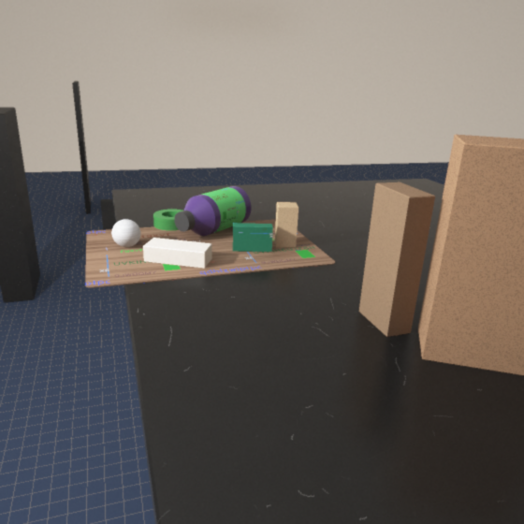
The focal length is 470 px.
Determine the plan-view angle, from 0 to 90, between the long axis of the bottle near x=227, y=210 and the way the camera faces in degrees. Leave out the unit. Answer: 35
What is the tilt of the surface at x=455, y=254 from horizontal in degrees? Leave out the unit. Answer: 90
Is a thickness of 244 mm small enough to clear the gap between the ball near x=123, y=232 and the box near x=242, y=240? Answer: No
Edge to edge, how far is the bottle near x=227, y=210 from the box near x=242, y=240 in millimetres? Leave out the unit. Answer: 41
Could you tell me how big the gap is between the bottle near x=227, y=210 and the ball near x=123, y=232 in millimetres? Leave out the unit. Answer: 53
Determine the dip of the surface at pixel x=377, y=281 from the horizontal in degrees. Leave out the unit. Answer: 90
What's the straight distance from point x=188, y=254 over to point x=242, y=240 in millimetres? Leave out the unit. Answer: 93
